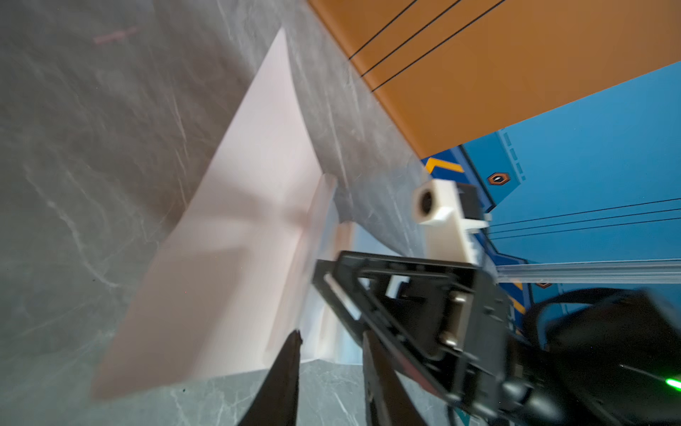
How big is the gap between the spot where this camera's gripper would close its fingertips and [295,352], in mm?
19

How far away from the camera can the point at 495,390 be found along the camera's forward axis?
11.8cm

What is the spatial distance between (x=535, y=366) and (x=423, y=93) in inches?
16.85

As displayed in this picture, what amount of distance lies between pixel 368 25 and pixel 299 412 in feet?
1.650

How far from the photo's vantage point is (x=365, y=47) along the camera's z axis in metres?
0.420

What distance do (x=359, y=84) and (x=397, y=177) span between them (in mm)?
170

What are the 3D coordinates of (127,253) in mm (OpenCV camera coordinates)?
(-143, 28, 165)

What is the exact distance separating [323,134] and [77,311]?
27.9 cm

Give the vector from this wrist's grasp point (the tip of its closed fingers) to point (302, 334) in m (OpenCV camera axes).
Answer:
(-0.028, 0.058, 0.125)

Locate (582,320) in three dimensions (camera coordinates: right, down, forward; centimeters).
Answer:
(15.8, 6.6, 15.1)

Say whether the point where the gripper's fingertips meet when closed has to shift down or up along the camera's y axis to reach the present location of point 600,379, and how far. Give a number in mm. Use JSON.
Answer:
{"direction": "down", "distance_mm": 38}

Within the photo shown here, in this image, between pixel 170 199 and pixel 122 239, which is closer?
pixel 122 239

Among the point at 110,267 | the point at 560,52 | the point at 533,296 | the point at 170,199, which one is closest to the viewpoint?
the point at 110,267

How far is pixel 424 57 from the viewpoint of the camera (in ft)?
1.332

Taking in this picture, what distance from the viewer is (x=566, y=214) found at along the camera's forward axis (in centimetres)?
59.3

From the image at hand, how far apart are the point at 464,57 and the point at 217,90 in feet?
1.259

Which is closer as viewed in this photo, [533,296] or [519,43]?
[519,43]

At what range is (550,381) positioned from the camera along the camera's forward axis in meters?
0.153

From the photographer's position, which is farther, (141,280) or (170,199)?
(170,199)

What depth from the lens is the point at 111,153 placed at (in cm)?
16.9

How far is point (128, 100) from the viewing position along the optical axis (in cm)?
18.2

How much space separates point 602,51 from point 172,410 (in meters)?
0.628

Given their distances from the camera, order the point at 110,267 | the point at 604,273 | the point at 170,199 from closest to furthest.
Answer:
the point at 110,267 < the point at 170,199 < the point at 604,273

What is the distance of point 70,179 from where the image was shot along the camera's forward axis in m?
0.153

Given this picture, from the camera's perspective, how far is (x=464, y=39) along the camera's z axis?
0.372m

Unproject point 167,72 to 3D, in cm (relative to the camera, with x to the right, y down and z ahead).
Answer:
(-14.2, -11.0, 20.5)

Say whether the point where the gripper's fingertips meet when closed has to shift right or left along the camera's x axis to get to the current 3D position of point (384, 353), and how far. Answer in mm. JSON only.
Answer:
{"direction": "right", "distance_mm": 17}
